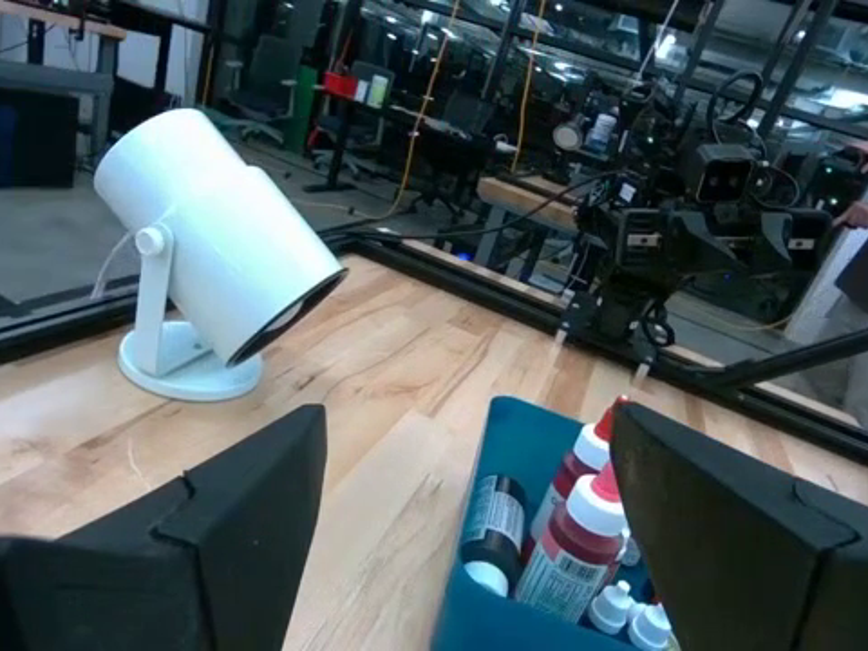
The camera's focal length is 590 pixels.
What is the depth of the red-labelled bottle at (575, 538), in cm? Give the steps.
True size ≈ 3.5 cm
Edges: (548, 524), (615, 559)
Apparent size = √((615 − 548)² + (559 − 524)²) = 76 px
Depth = focal length × true size ÷ apparent size = 590 × 3.5 ÷ 76 = 27.2 cm
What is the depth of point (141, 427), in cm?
37.3
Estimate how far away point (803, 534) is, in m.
0.060
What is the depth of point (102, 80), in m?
3.544
